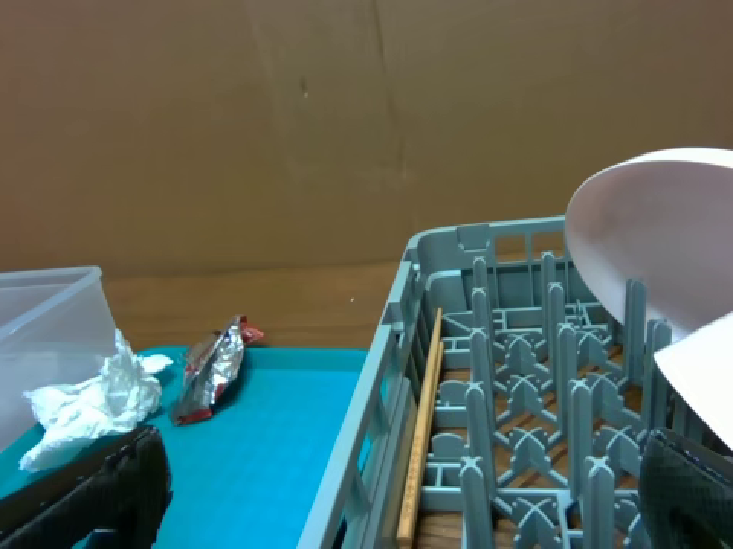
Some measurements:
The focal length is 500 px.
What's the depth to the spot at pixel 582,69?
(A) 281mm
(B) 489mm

B

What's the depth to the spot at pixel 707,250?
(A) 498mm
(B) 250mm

B

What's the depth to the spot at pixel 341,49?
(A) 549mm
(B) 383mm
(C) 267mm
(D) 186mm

A

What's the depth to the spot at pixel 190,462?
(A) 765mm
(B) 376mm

B

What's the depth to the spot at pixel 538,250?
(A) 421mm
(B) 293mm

A

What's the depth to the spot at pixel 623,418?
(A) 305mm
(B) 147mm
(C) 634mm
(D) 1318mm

A

